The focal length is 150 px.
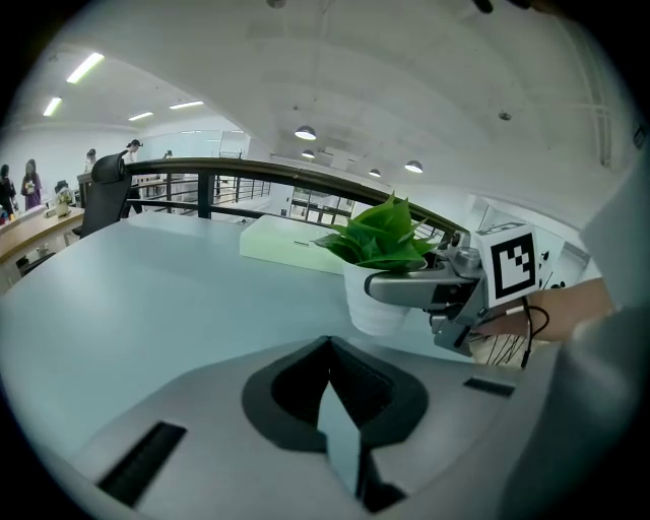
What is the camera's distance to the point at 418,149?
3.957 m

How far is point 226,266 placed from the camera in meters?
0.320

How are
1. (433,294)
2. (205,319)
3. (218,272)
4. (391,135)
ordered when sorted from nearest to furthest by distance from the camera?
(433,294), (205,319), (218,272), (391,135)

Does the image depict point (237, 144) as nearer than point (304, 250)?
No

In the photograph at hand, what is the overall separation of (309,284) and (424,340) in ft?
0.889

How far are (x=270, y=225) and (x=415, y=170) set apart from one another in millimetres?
4658

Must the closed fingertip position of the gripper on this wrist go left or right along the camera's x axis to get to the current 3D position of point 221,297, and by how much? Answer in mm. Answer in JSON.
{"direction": "left", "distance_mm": 190}

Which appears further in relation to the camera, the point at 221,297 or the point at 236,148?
the point at 236,148

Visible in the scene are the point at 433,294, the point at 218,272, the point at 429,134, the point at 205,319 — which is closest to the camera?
the point at 433,294

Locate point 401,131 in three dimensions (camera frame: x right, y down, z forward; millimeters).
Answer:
(2261, -3791, 3387)

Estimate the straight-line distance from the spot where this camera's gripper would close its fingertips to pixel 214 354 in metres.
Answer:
0.165

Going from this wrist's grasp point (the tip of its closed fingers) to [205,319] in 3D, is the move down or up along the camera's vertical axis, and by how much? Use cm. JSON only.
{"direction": "down", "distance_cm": 3.5}

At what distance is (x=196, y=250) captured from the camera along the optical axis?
0.337 metres

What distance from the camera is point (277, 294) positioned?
0.957 feet

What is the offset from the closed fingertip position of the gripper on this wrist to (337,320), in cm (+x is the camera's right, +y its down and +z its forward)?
(1.7, 5.4, 15.8)

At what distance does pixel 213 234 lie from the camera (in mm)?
448

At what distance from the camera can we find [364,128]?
12.791 feet

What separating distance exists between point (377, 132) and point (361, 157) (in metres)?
1.821

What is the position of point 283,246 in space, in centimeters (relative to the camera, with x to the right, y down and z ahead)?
(-10.2, -3.8, 38.0)

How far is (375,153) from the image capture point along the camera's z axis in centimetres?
530.9

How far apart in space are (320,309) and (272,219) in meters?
0.365

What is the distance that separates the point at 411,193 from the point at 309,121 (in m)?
4.622

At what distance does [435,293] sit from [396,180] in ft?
25.220

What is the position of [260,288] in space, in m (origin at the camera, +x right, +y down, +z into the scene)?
(-0.126, 0.055, 0.290)

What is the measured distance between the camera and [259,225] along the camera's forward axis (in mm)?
424

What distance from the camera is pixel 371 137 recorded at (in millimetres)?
4321

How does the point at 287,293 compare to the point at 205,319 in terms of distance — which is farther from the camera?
the point at 287,293
